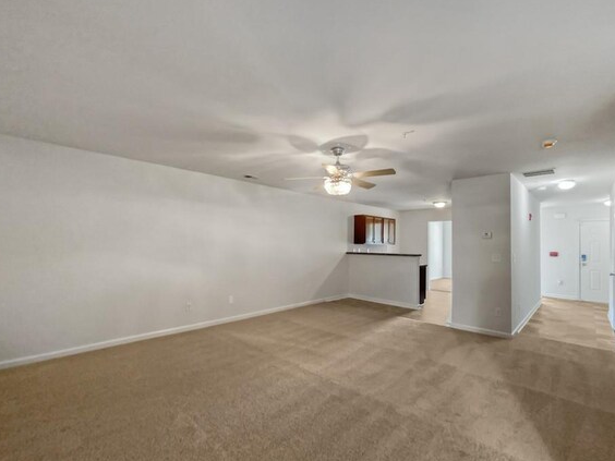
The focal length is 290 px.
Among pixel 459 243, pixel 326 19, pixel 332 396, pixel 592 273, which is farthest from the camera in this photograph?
pixel 592 273

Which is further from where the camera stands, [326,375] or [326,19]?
[326,375]

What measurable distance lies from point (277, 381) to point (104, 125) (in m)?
3.12

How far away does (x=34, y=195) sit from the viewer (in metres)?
3.30

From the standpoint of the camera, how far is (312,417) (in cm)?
226

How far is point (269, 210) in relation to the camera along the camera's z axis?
18.8ft

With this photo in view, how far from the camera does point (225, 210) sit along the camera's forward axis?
5.05 m

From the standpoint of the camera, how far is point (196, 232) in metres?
4.65

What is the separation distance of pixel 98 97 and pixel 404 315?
552 cm

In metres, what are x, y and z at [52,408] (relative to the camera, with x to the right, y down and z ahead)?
(-2.16, 1.51, 2.36)

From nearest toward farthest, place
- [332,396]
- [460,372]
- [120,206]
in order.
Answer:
1. [332,396]
2. [460,372]
3. [120,206]

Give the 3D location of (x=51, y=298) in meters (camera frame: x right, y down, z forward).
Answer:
(-3.05, 0.81, 3.35)

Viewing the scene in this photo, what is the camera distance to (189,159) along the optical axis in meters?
3.98

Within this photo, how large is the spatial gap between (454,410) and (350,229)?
5483 mm

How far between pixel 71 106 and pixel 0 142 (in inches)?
58.0

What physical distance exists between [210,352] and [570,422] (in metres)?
3.59

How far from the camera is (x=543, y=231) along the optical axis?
7.78 meters

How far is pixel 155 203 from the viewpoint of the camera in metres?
4.22

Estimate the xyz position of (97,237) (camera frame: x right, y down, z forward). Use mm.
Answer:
(-2754, 89, 3709)

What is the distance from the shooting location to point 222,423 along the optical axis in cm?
219

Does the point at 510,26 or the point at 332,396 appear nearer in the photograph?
the point at 510,26

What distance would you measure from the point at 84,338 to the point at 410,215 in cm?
893

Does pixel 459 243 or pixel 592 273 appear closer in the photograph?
pixel 459 243
